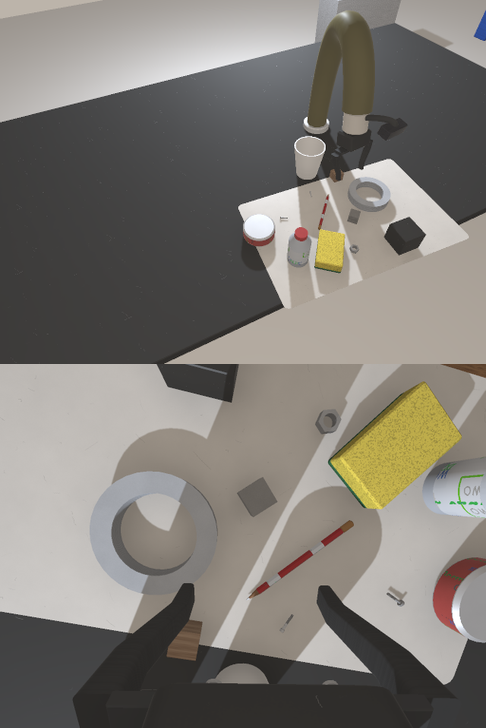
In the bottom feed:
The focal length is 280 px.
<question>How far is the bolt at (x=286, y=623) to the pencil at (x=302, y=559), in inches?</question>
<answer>2.9 in</answer>
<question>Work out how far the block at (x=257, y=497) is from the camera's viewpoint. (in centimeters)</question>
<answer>25.2 cm</answer>
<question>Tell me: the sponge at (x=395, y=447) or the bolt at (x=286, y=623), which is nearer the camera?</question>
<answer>the sponge</answer>
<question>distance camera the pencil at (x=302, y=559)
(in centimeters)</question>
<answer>28.5 cm</answer>
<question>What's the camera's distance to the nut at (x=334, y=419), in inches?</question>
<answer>10.4 in</answer>
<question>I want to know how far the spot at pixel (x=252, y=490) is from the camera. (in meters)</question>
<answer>0.251 m</answer>
